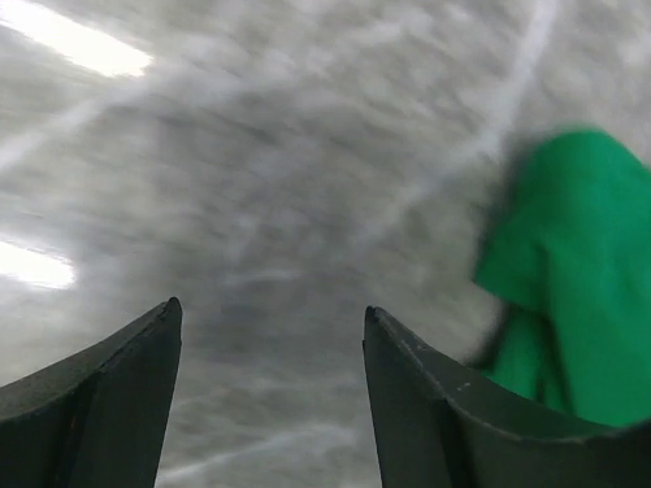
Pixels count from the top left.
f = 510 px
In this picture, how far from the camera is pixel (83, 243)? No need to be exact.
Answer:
6 inches
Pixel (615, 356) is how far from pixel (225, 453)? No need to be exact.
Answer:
6 inches
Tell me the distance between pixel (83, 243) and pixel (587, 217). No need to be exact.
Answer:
6 inches
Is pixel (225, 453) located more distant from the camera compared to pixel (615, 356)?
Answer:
yes
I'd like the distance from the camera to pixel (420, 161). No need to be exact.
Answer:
7 inches
